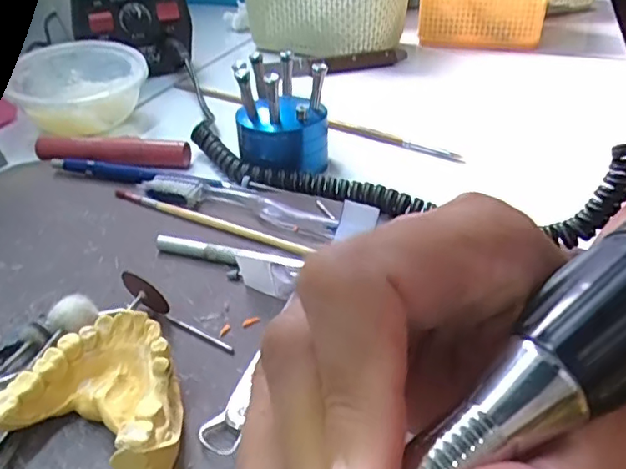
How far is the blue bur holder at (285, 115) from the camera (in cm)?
36.9
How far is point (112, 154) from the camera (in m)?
0.390
